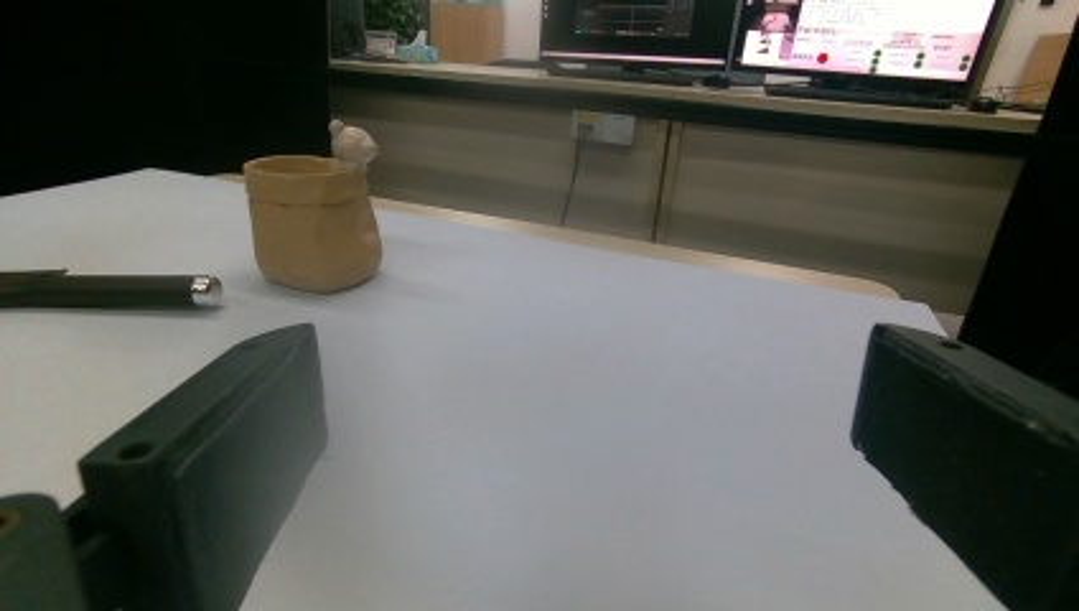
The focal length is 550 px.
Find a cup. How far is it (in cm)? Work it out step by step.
Location: (309, 202)
Edges: (254, 230), (372, 213)
Span in the image = √((372 − 254)² + (230 − 213)²) = 119 px
Actual span ≈ 7.5 cm
Depth = focal length × actual span / span in the image = 550 × 7.5 / 119 = 34.7 cm
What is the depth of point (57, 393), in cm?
25.4
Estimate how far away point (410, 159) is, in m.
1.741
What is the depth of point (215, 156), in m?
1.321
